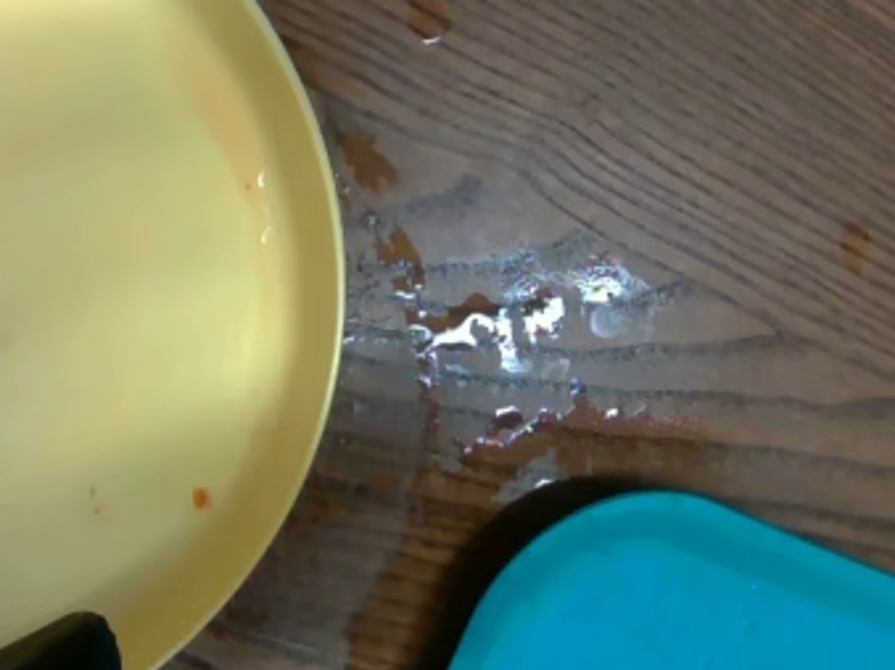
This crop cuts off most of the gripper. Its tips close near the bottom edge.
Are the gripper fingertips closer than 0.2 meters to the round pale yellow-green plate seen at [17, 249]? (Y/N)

Y

